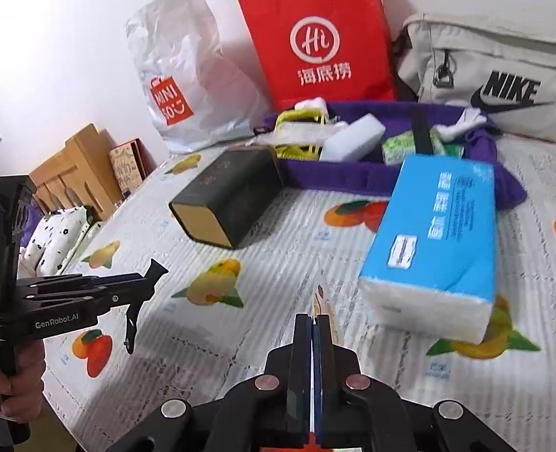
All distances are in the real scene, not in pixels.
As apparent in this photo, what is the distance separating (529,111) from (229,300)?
475 millimetres

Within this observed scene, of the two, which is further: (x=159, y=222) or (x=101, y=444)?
(x=159, y=222)

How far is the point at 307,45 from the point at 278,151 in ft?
0.729

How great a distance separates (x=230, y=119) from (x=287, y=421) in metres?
0.538

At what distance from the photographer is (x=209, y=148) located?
590mm

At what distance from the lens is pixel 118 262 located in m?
0.385

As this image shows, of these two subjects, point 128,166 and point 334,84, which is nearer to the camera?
point 334,84

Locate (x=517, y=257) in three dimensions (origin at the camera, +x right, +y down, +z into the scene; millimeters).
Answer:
(206, 24, 195)

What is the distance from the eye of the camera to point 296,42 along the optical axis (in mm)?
442

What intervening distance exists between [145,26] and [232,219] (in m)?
0.409

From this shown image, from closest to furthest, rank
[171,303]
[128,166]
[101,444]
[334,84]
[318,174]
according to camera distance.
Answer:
[101,444], [171,303], [318,174], [334,84], [128,166]

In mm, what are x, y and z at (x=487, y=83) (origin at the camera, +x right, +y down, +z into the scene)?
(291, -214, 314)

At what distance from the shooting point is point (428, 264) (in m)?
0.161

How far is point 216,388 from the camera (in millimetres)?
201

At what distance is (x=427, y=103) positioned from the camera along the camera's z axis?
0.396 m

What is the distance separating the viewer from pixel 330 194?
344 millimetres

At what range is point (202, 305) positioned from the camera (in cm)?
27.3

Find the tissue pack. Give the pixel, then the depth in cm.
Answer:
(436, 252), 16.5 cm
